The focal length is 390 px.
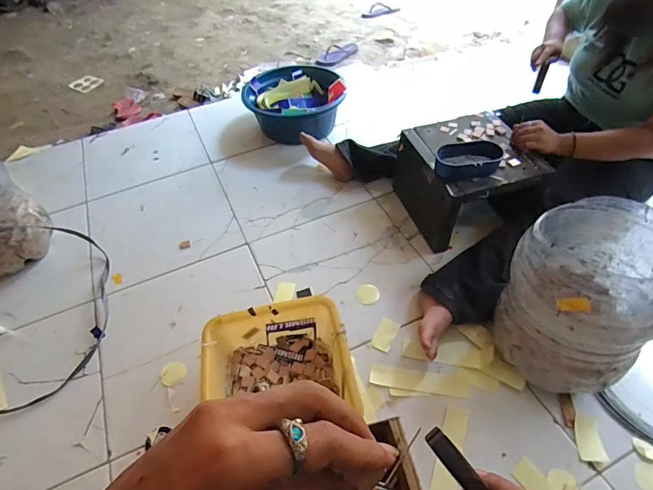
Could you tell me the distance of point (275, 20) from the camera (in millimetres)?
2066

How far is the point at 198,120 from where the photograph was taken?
4.706 ft

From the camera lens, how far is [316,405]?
20.0 centimetres

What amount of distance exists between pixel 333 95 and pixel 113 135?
81.5 centimetres

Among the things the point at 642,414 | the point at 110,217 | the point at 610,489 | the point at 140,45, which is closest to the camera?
the point at 610,489

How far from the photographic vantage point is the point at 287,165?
1234 mm

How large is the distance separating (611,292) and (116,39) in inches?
99.36

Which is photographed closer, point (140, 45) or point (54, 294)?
point (54, 294)

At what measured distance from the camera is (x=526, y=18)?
1807mm

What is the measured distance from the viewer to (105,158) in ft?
4.265

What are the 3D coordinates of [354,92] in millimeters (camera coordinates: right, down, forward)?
(107, -580, 1481)

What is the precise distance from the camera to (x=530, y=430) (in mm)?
729

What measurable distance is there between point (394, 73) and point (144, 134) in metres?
0.986

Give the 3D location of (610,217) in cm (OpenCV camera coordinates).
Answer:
(49.8, -4.7, 68.1)

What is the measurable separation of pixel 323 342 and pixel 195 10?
221.1cm

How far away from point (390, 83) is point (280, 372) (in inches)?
46.87

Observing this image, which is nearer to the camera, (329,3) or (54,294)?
(54,294)

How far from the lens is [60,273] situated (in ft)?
3.364

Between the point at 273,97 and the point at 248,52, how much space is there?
0.717m

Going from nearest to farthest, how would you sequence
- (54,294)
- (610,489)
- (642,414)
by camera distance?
(610,489), (642,414), (54,294)

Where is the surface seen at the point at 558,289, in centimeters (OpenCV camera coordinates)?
(35.1, 6.7, 58.8)

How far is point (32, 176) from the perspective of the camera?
1.238m
